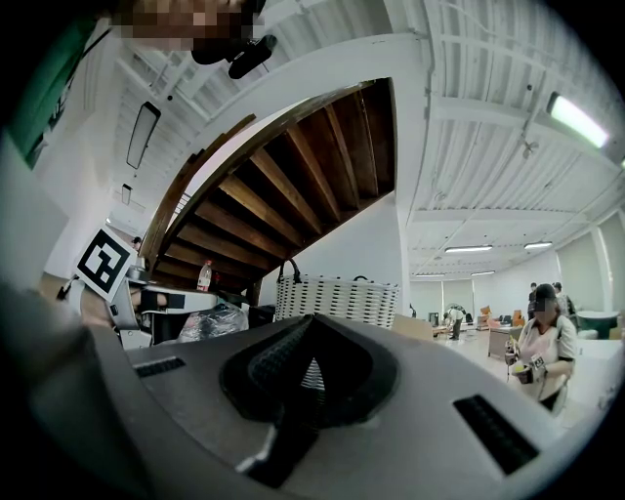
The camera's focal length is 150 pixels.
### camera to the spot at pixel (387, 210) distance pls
Roughly 1.67 metres

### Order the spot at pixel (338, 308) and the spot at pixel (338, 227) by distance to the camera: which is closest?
The spot at pixel (338, 308)

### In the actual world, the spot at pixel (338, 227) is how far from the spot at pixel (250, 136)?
Roughly 1.33 metres

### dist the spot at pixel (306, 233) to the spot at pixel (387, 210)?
Roughly 1.04 metres

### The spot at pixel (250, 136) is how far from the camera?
Roughly 0.86 metres

